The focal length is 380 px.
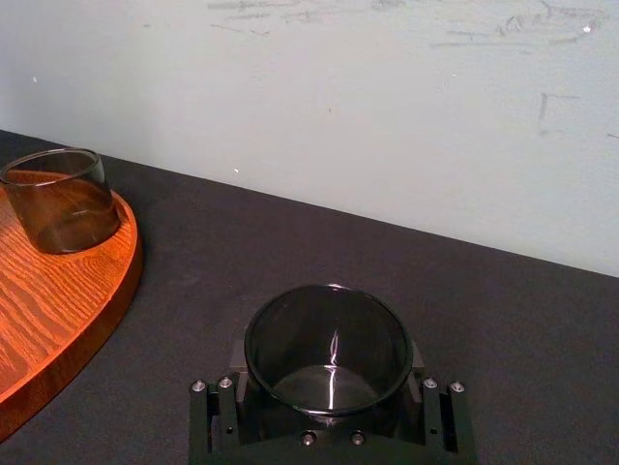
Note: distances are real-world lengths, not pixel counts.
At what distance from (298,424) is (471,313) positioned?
158mm

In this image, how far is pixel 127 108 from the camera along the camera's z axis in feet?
1.391

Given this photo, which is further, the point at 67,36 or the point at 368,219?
the point at 67,36

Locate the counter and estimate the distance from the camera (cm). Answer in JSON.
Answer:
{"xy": [223, 233], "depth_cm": 33.1}

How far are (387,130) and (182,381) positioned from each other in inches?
9.24

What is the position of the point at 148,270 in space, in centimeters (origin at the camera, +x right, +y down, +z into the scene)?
(-12.4, 2.5, 28.8)

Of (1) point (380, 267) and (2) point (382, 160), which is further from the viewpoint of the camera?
(2) point (382, 160)

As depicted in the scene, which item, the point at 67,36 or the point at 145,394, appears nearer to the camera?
the point at 145,394

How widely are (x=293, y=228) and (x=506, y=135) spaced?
0.599 feet

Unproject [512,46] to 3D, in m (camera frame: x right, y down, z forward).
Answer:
(0.131, -0.124, 0.245)

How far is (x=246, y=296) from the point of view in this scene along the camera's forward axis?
26.4cm

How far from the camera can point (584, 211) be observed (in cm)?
27.6

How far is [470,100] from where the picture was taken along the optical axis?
0.271 metres

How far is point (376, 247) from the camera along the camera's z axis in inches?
12.40

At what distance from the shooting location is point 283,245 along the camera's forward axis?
12.46 inches

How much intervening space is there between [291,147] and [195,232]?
117 millimetres

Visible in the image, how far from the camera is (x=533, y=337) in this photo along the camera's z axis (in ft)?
0.769

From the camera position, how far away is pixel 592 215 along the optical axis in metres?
0.274

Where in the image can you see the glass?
(329, 330)
